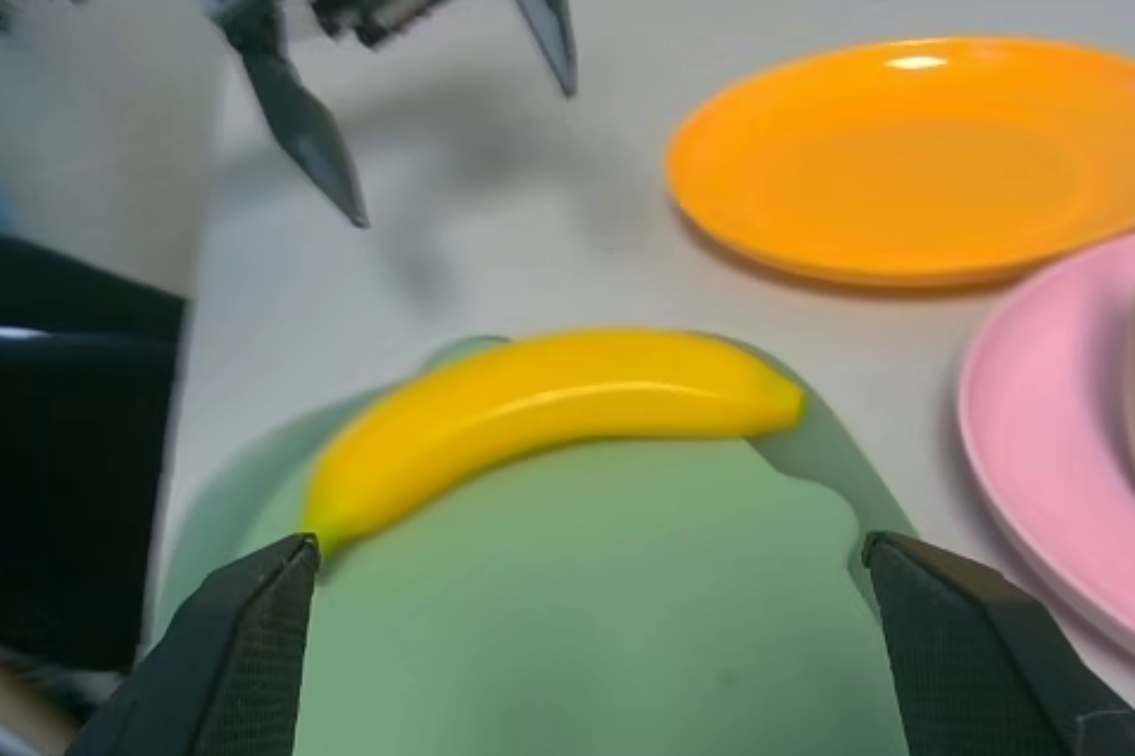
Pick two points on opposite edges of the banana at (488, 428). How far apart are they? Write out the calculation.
True span: about 14.1 cm
Endpoints: (313, 477), (754, 356)
Span in pixels = sqrt((754 - 313)^2 + (477 - 356)^2) = 457 px
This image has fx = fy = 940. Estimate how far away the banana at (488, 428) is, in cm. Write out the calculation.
Distance from the camera = focal length * true span / span in pixels = 940 * 14.1 / 457 = 29.0 cm
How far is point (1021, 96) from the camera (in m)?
0.384
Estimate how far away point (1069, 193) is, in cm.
34.3
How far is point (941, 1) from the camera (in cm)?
48.8
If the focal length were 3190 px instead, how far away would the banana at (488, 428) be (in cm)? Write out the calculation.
Distance from the camera = focal length * true span / span in pixels = 3190 * 14.1 / 457 = 98.4 cm
